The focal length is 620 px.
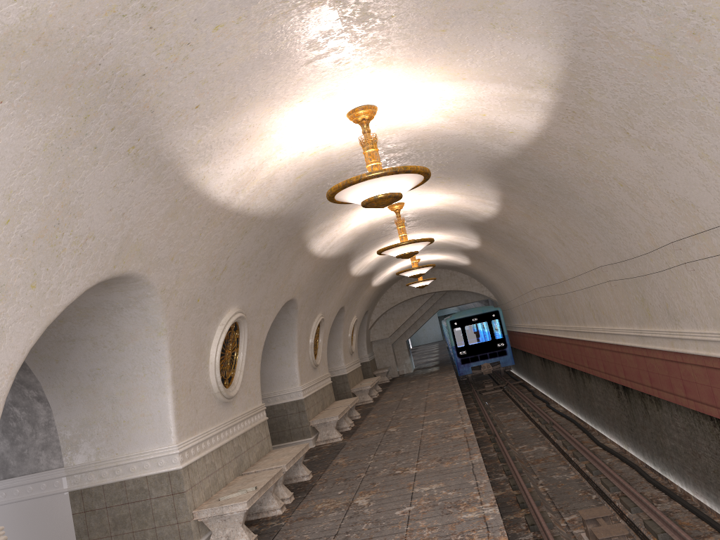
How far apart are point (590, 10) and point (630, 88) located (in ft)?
3.02

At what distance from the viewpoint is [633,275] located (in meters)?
7.81

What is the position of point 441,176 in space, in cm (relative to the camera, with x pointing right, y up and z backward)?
(117, 135, -897)

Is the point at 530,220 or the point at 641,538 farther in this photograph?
the point at 530,220

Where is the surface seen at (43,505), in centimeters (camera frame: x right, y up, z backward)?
(-341, -253, -672)

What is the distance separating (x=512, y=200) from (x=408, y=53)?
16.4 ft

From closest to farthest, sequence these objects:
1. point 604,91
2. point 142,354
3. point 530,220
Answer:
point 604,91
point 142,354
point 530,220

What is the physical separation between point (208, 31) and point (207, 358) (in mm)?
4712

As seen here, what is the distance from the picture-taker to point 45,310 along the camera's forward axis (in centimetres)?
433

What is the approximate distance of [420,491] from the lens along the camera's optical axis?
737 centimetres

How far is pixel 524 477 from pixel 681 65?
26.7ft

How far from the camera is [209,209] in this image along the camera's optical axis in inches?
237

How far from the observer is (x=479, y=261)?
18.4 meters

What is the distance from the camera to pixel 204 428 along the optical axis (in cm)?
740

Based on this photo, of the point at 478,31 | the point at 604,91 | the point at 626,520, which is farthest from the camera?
the point at 626,520

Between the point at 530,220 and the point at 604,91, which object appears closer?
the point at 604,91

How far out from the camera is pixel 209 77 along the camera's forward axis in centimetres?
425

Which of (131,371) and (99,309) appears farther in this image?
(131,371)

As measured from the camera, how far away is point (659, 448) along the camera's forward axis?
9.08m

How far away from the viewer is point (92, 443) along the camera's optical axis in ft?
22.0

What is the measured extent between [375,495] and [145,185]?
4.80 m

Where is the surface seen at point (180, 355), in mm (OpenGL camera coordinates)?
(-1963, -934, -6814)

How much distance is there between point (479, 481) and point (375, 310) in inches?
703
